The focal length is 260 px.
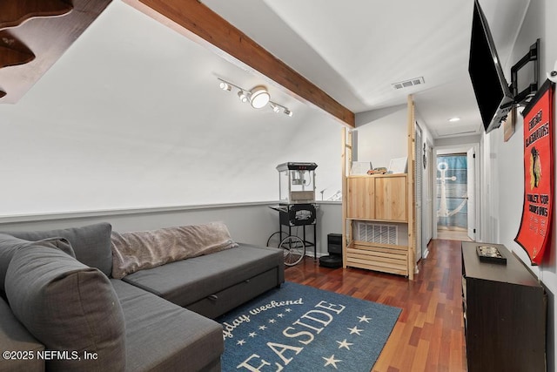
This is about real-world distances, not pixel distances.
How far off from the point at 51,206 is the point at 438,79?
4.08m

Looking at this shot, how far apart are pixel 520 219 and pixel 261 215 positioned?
10.5ft

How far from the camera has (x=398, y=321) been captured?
2.35 metres

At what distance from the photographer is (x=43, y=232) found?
1956 millimetres

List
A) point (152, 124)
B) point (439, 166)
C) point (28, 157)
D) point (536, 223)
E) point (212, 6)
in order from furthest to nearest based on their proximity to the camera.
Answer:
point (439, 166), point (152, 124), point (28, 157), point (212, 6), point (536, 223)

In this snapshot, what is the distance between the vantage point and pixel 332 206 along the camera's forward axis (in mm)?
4406

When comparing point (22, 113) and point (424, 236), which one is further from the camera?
point (424, 236)

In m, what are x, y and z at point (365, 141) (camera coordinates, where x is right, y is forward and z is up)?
(1.37, 4.09, 0.70)

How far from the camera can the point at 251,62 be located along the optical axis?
2090 mm

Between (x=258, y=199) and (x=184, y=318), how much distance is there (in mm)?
3184

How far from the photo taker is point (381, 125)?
394 cm

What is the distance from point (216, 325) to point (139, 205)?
2.03 m

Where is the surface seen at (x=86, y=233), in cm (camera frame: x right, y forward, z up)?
(-154, 209, -38)

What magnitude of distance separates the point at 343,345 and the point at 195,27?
7.99 ft

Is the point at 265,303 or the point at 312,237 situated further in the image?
the point at 312,237

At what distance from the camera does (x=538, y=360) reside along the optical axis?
1310mm

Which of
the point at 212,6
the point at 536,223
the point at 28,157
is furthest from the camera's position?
the point at 28,157

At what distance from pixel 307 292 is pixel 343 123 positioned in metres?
2.35

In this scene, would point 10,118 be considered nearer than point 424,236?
Yes

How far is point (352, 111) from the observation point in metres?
4.07

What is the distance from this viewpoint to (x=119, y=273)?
7.25ft

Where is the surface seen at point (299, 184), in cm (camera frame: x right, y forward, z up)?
(33, 409, 3)

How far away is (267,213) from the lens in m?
4.42
